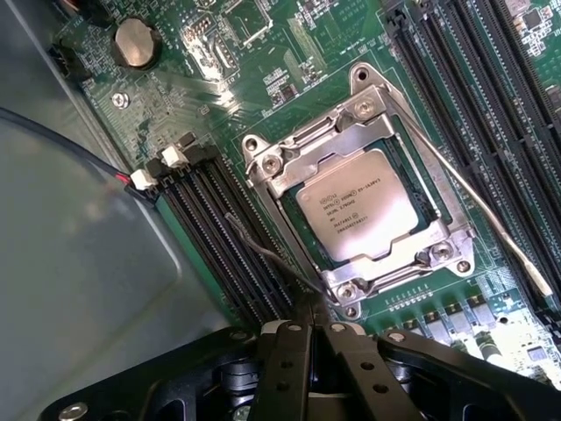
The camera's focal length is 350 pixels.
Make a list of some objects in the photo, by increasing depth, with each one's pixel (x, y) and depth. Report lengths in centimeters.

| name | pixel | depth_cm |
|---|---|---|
| silver screw | [397, 337] | 10.7 |
| black RAM slot | [446, 62] | 13.2 |
| black RAM slot | [411, 59] | 13.5 |
| silver screw | [365, 109] | 14.1 |
| metal CPU socket bracket | [354, 124] | 14.2 |
| silver screw | [441, 252] | 15.0 |
| white plastic connector | [172, 156] | 15.2 |
| silver screw | [464, 266] | 15.5 |
| green motherboard | [224, 72] | 15.6 |
| silver screw | [272, 164] | 15.7 |
| white plastic connector | [141, 179] | 15.8 |
| silver screw | [120, 100] | 17.0 |
| black RAM slot | [185, 216] | 17.4 |

